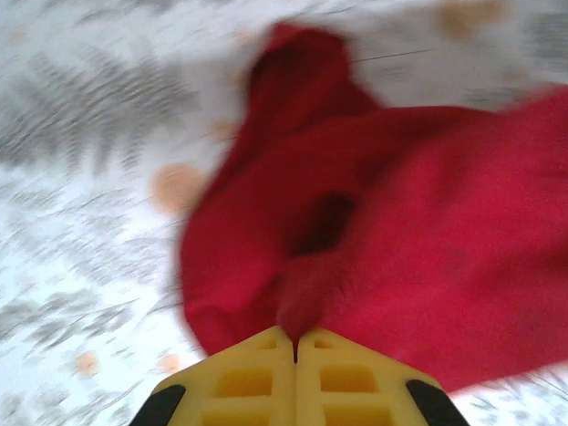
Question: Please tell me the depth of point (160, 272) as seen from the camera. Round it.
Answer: Point (160, 272) sits about 27 centimeters away.

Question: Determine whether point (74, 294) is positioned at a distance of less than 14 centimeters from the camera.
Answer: nope

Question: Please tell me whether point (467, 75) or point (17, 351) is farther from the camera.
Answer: Probably point (467, 75).

